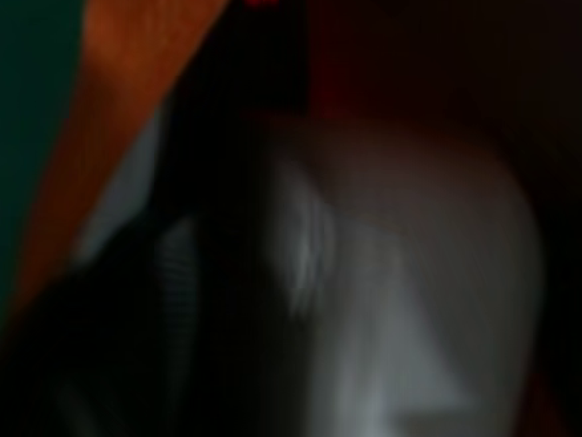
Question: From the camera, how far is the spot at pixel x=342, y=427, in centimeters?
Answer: 7.1

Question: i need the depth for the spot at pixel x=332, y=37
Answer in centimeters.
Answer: 14.4

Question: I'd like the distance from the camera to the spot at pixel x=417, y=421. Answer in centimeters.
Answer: 7.2

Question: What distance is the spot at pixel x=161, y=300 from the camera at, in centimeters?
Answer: 7.4

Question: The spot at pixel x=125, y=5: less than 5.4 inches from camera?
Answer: Yes

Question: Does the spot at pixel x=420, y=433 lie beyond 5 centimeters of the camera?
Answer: Yes

